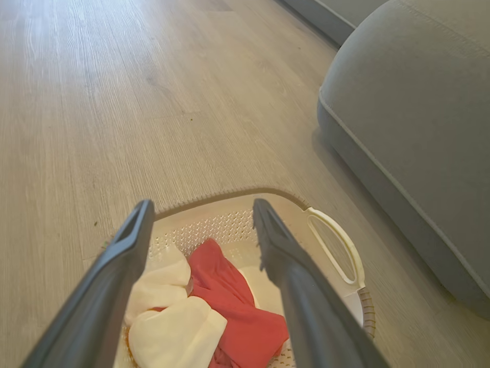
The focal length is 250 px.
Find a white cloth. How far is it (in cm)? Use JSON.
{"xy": [174, 335], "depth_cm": 29.1}
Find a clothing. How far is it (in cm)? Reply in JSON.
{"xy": [254, 336], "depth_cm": 34.3}
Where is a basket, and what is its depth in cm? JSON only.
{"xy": [215, 217], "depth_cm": 37.6}
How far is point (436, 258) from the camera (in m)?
0.420
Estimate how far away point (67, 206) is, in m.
0.473
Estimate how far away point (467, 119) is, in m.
0.332
